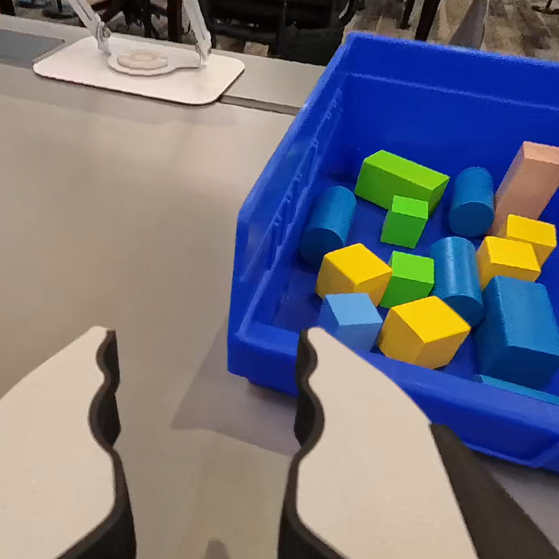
Distance of the white stand near (139, 69) from camera < 0.35 m? Answer yes or no.
Answer:
no
Based on this photo, what's the distance between the white stand near (139, 69) and the surface at (87, 459) in m? Round it. Number only.
Answer:
0.59
What's the z-distance of the big blue block near (521, 331) from the camera in m? Round it. Number only.
Answer:
0.26
Depth reading at the surface at (301, 213) in m? Round it. Number only.
Answer:
0.31
